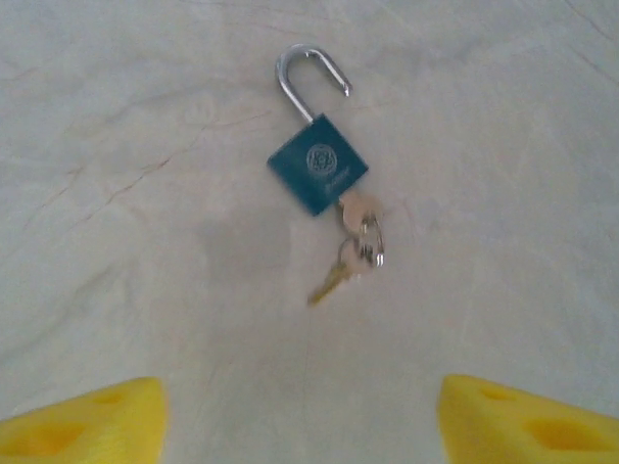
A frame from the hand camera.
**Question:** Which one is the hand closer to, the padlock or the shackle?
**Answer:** padlock

